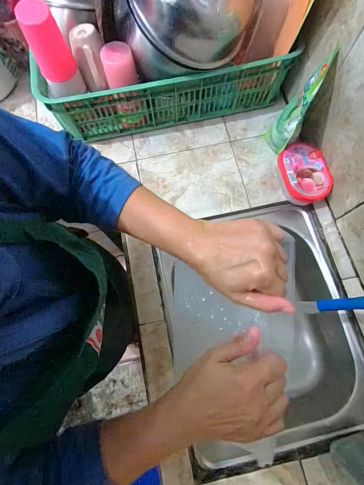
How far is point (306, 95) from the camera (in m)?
0.485
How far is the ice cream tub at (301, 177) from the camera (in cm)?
55.8
